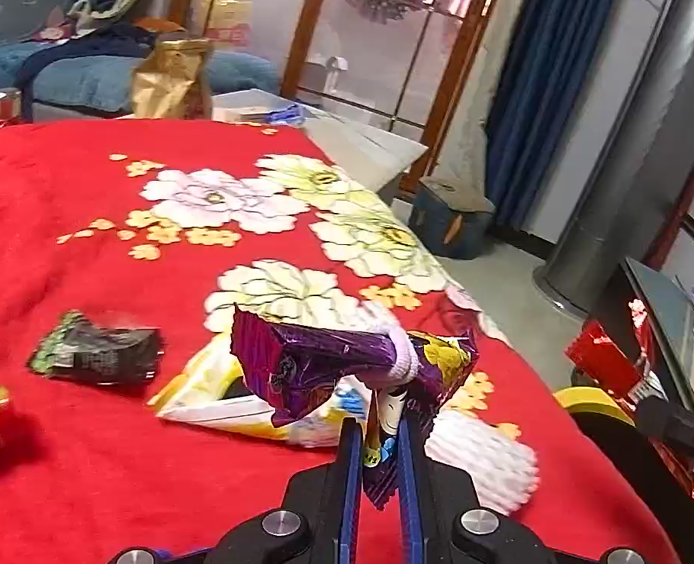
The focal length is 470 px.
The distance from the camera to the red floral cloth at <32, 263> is 28.2cm.
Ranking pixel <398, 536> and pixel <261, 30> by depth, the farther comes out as pixel <261, 30>.
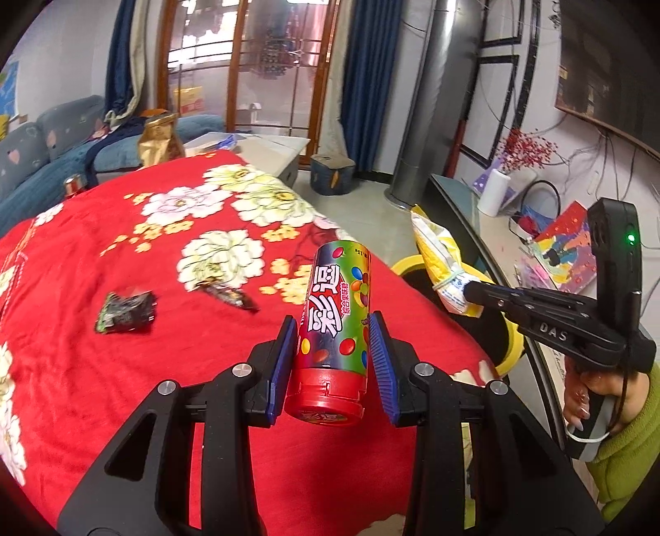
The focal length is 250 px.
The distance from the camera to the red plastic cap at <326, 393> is 8.9cm.
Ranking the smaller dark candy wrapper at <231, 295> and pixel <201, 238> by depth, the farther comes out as pixel <201, 238>.
